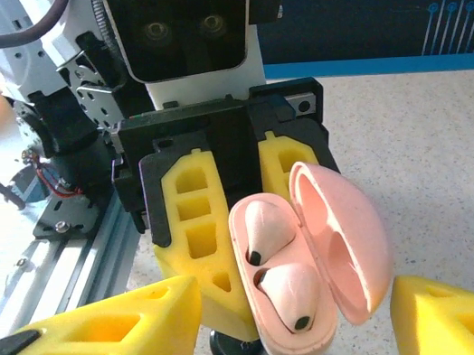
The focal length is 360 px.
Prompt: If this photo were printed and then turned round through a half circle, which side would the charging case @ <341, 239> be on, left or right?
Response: left

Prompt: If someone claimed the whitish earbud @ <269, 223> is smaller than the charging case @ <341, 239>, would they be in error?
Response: no

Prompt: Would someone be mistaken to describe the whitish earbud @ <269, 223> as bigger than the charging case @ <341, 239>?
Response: yes

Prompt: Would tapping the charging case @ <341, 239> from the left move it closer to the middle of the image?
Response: no

